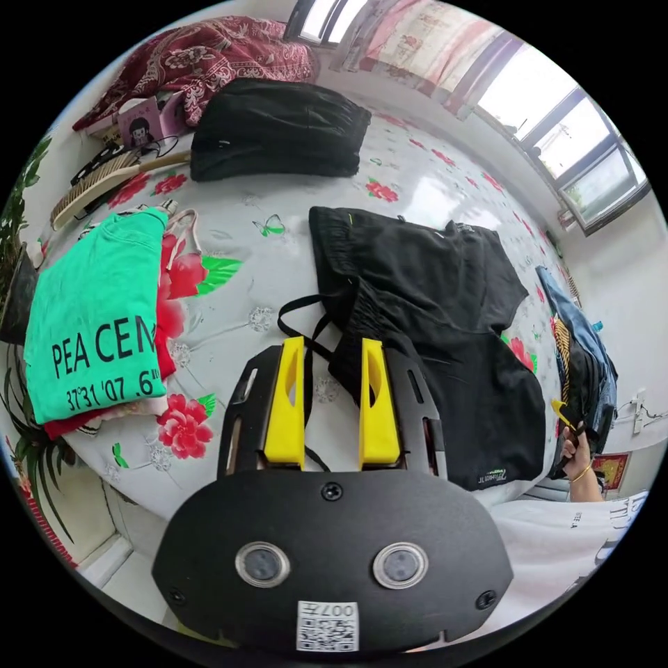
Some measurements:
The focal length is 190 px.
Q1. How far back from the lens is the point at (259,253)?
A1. That's 231 millimetres.

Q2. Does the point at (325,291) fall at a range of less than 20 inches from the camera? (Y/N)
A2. Y

